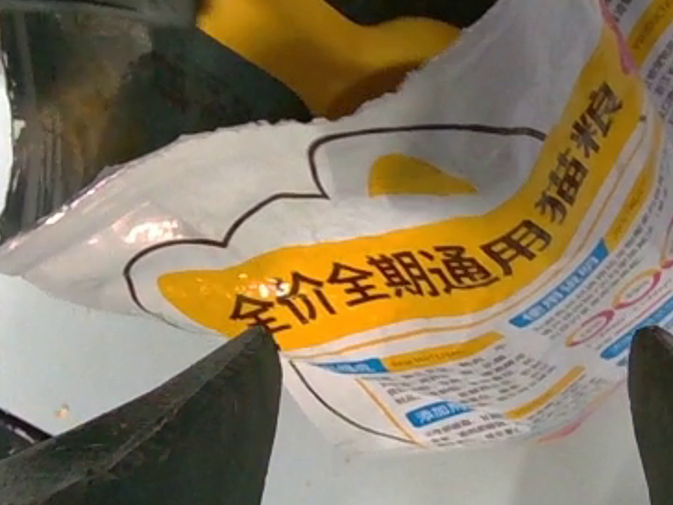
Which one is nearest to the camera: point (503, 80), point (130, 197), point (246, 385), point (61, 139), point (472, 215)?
point (246, 385)

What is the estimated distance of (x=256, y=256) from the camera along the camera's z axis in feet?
0.691

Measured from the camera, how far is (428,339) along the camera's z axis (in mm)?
222

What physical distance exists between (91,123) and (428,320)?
0.113m

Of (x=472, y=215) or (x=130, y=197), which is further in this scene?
(x=130, y=197)

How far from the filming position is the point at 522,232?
0.181 meters

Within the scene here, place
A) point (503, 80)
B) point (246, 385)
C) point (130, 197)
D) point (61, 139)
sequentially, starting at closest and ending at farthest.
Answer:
point (246, 385)
point (503, 80)
point (130, 197)
point (61, 139)

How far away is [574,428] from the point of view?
1.383ft

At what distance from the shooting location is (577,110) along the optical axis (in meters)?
0.169

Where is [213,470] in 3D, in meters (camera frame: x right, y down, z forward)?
(-0.016, 0.030, 0.113)

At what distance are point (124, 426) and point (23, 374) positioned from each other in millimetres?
528

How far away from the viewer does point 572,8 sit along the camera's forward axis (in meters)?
0.154

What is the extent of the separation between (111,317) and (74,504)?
0.497 metres

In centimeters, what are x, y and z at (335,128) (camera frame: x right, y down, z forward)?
(0.0, -2.4, 15.8)

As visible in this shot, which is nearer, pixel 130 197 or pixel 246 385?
pixel 246 385

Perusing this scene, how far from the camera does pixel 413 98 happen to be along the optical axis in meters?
0.146

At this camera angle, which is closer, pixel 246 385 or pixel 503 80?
pixel 246 385

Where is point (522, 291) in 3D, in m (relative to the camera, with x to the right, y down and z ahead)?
(0.048, 0.010, 0.202)

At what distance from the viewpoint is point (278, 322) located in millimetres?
233

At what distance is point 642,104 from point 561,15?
0.049 m

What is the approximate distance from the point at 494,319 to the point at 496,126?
71 millimetres

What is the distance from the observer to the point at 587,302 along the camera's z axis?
8.77 inches

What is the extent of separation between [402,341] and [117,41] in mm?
122
